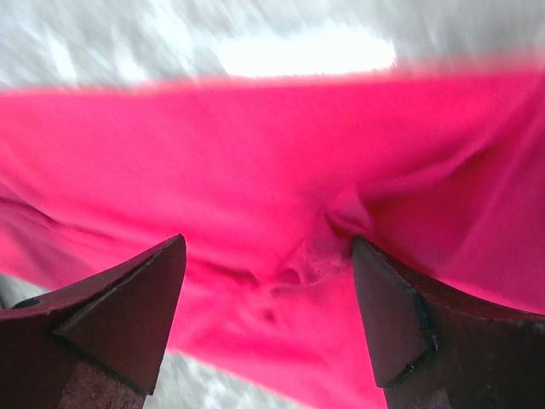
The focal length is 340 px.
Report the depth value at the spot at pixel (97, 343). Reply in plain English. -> Roughly 78 millimeters from the viewpoint.
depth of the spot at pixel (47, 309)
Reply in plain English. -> 68 millimeters or so.
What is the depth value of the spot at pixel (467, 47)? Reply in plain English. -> Looks like 118 millimeters.
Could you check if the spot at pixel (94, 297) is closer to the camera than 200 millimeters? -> yes
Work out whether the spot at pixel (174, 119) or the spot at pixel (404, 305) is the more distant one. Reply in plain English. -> Probably the spot at pixel (174, 119).
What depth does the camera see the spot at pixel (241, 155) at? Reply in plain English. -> Depth: 178 millimeters.
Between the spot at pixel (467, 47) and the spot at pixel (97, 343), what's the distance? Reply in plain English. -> Roughly 147 millimeters in a straight line.
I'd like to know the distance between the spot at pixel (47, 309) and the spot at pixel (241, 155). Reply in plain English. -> Around 122 millimeters, point to point.
